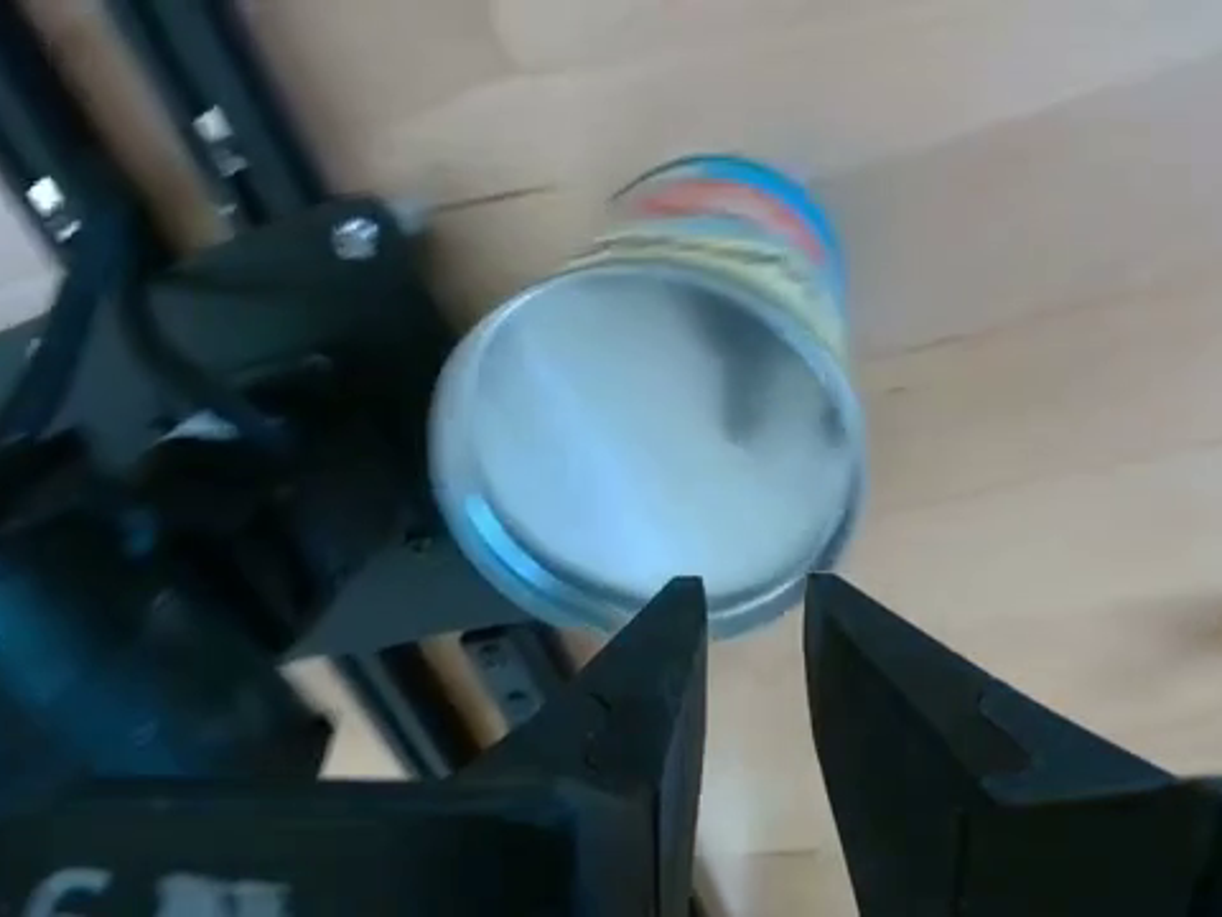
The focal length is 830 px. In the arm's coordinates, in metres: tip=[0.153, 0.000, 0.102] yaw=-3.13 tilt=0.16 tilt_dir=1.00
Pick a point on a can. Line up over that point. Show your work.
Can: pixel (607, 462)
Where the gripper would land: (747, 511)
Error right in the picture ≈ -0.023 m
Error up in the picture ≈ 0.006 m
Picture right, in the arm's axes = (cos(yaw), sin(yaw)) = (cos(-3.13), sin(-3.13)) = (-1.000, -0.012)
Picture up, in the arm's axes = (-sin(yaw), cos(yaw)) = (0.012, -1.000)
Move = error right * picture right + error up * picture up = -0.023 * (-1.000, -0.012) + 0.006 * (0.012, -1.000) = (0.023, -0.006) m
Target = tip + move = (0.153, 0.000) + (0.023, -0.006) = (0.176, -0.006) m
Distance to move = sqrt(0.023^2 + (-0.006)^2) = 0.024 m
Lined up before moving (within 0.02 m)? 0.024 >= 0.02, so no
